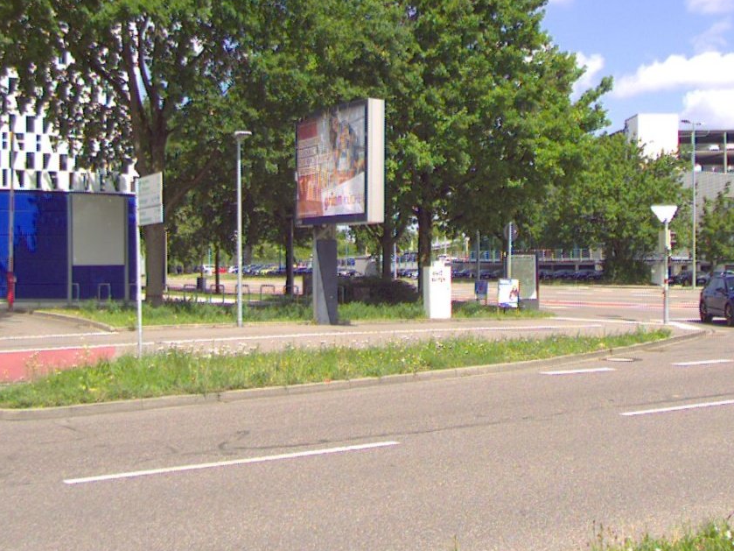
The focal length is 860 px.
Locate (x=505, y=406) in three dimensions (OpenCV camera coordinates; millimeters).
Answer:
(1493, 1369, 9458)

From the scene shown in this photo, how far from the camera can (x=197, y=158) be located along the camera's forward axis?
27637mm

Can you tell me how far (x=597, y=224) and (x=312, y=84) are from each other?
5594 centimetres

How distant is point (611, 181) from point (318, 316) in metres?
56.9

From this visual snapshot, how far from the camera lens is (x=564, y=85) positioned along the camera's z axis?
37138 mm

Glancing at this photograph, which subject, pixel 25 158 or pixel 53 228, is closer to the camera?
pixel 53 228

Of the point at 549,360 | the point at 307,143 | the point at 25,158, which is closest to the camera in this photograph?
the point at 549,360

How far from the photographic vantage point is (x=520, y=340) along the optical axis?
1608 cm

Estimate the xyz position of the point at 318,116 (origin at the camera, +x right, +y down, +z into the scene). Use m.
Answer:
(-1.28, -3.97, 22.21)

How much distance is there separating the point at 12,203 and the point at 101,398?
96.5 feet

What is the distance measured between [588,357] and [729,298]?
15.8m

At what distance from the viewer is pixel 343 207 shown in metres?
21.1

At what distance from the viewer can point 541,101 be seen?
32577 mm

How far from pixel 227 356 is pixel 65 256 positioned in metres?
20.2

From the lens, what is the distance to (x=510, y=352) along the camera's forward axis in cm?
1447

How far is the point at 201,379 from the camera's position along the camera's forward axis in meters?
10.8

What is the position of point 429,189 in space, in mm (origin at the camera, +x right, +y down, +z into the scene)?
(2492, -3328, 34649)

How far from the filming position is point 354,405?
31.3 feet

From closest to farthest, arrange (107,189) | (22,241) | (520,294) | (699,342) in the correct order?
(699,342)
(107,189)
(520,294)
(22,241)

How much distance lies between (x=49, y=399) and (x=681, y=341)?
1357 cm

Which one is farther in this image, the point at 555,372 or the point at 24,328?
the point at 24,328

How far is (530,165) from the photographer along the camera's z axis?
3152 centimetres

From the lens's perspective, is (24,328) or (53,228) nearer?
(24,328)
